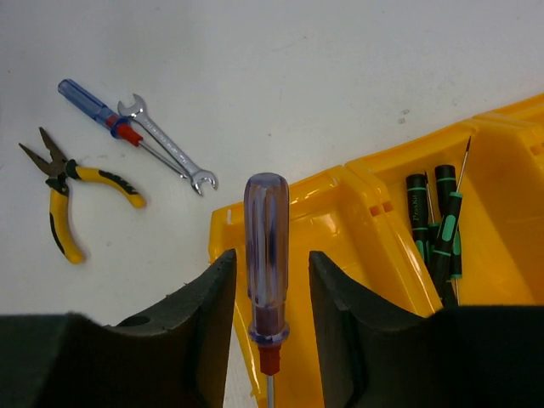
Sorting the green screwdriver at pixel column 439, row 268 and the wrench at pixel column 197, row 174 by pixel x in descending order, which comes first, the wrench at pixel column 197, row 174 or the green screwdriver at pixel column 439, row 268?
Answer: the green screwdriver
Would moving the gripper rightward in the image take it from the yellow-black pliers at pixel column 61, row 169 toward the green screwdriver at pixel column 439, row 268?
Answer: yes
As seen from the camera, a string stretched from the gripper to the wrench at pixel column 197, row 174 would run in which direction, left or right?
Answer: left
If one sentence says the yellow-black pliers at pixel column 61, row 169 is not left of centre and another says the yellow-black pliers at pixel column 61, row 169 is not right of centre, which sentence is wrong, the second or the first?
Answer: the first
